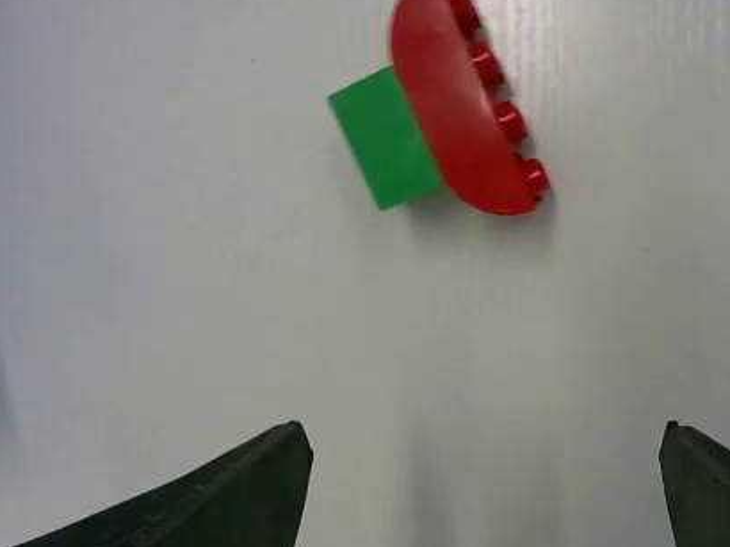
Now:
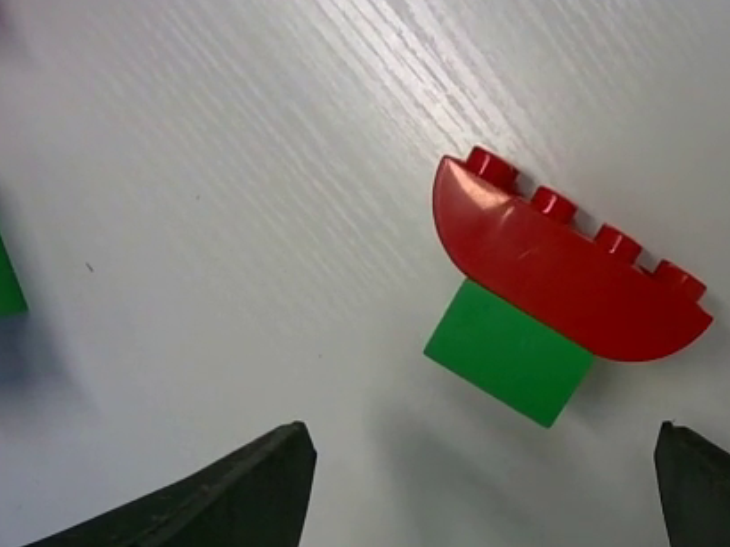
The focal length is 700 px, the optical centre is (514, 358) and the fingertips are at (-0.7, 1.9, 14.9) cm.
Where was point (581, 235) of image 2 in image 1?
[491, 97]
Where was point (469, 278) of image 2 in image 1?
[392, 67]
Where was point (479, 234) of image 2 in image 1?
[421, 44]
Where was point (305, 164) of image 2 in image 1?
out of view
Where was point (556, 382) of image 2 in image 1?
[411, 184]
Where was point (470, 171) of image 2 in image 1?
out of view
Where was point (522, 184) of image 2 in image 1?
[478, 36]
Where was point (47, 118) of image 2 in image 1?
out of view
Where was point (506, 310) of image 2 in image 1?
[406, 111]
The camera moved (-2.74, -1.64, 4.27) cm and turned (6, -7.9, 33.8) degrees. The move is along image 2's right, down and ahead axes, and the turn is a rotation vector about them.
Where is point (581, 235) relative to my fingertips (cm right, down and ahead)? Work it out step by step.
Same point in image 1: (491, 97)
Lens distortion: small
Corrected for the turn = (491, 97) rotated by (-6, 7.9, -33.8) degrees = (466, 203)
Parallax in x = 466 − 581 = -115 px
Pixels from centre = 466 − 514 = -48 px
Depth = (focal length × move right − pixels from centre × move ahead) / parallax = (700 × (-2.74) − (-48) × 4.27) / (-115) = (-1918 − (-204.96)) / (-115) = -1713.04 / (-115) = 14.9 cm
Right of the camera = (x − centre x) × depth / focal length = (581 − 514) × 14.9 / 700 = 1.4 cm
Down from the camera = (y − centre y) × depth / focal length = (235 − 358) × 14.9 / 700 = -2.6 cm
Offset = (right, down, depth) − fingertips = (1.4, -2.6, 14.9) − (-0.7, 1.9, 14.9) = (2.1, -4.5, 0.0) cm
Is that point where the fingertips would close? no
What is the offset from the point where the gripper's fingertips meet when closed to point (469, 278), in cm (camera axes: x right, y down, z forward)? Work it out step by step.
Same point in image 1: (392, 67)
Lens distortion: small
Corrected for the turn = (392, 67) rotated by (-6, 7.9, -33.8) degrees = (375, 235)
Parallax in x = 375 − 469 = -94 px
Pixels from centre = 375 − 514 = -139 px
Depth = (focal length × move right − pixels from centre × move ahead) / parallax = (700 × (-2.74) − (-139) × 4.27) / (-94) = (-1918 − (-593.53)) / (-94) = -1324.47 / (-94) = 14.1 cm
Right of the camera = (x − centre x) × depth / focal length = (469 − 514) × 14.1 / 700 = -0.9 cm
Down from the camera = (y − centre y) × depth / focal length = (278 − 358) × 14.1 / 700 = -1.6 cm
Offset = (right, down, depth) − fingertips = (-0.9, -1.6, 14.1) − (-0.7, 1.9, 14.9) = (-0.2, -3.5, -0.8) cm
Is that point where the fingertips would close? no
